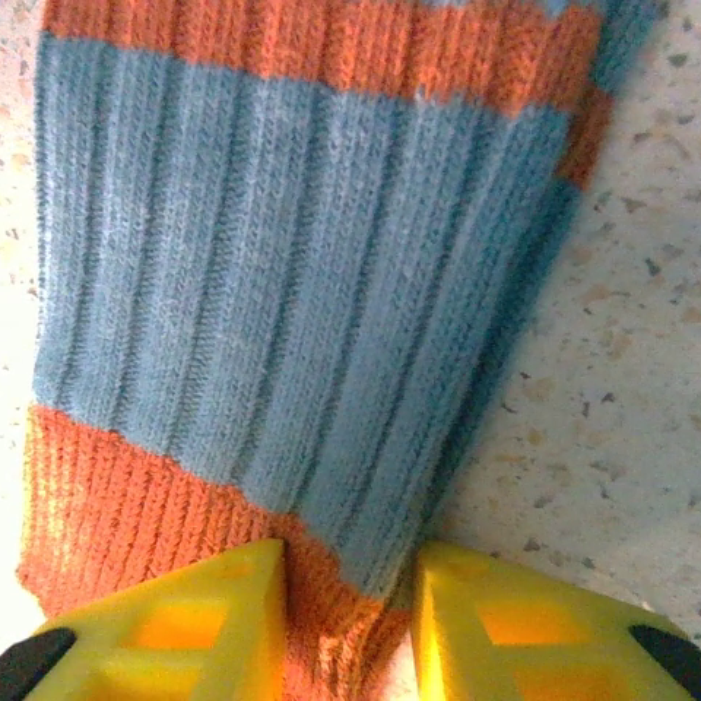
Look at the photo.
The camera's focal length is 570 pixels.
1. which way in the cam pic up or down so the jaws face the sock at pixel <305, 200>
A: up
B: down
A
